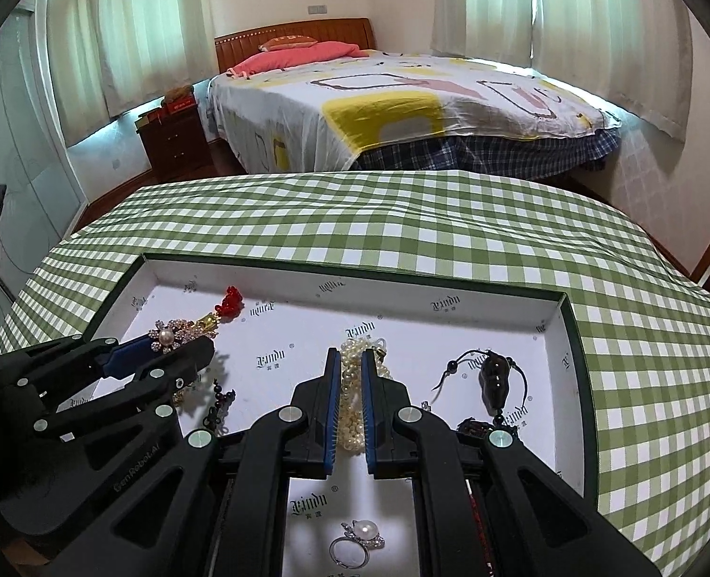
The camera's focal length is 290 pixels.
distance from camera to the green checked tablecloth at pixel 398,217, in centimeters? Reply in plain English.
Its depth is about 24.6 centimeters.
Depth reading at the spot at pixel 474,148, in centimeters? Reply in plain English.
Maybe 50.8 centimeters.
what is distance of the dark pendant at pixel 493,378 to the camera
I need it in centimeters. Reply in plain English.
I'd say 14.1 centimeters.
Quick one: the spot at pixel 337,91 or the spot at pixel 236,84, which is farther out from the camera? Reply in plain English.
the spot at pixel 236,84
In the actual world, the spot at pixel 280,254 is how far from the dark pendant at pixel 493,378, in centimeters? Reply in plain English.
Straight line: 18.8 centimeters.
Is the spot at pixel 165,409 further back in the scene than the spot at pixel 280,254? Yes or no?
no
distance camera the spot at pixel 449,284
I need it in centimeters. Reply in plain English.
I'd estimate 16.5 centimeters.
